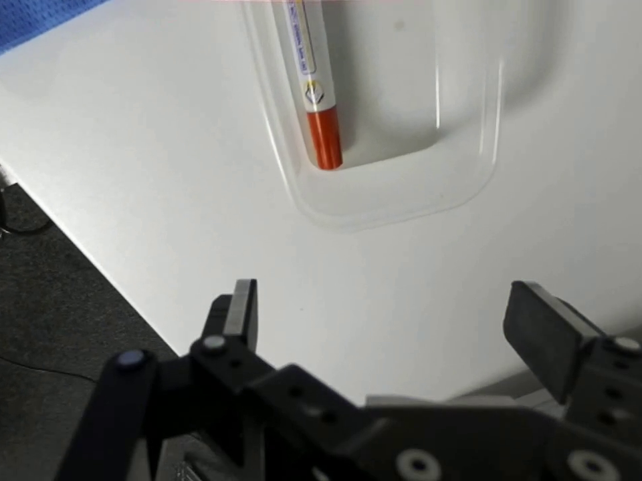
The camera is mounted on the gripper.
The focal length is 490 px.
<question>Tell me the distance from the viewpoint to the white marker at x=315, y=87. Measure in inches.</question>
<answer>Roughly 10.4 inches.</answer>
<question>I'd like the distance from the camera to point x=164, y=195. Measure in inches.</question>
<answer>12.1 inches from the camera.</answer>
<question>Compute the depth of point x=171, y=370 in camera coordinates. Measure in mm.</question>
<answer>About 112 millimetres from the camera.</answer>
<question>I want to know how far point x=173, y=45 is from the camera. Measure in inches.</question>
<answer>It's 10.4 inches away.</answer>
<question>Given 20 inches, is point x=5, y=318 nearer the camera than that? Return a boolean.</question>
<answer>false</answer>
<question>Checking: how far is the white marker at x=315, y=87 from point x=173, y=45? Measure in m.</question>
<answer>They're about 0.081 metres apart.</answer>
